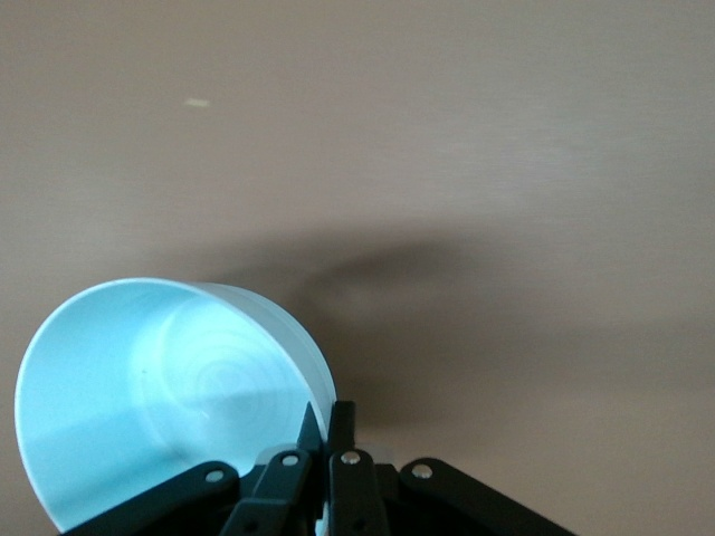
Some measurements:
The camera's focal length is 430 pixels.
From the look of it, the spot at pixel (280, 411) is nineteen centimetres from the camera.
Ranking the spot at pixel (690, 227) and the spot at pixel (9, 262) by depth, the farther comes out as the spot at pixel (9, 262).
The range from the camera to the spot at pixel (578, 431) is twenty-two centimetres.
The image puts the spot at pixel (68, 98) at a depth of twenty-four centimetres.
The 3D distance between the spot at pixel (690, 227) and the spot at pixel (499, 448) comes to fourteen centimetres.
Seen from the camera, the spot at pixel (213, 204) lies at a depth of twenty-three centimetres.
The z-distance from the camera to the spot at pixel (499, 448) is twenty-three centimetres.
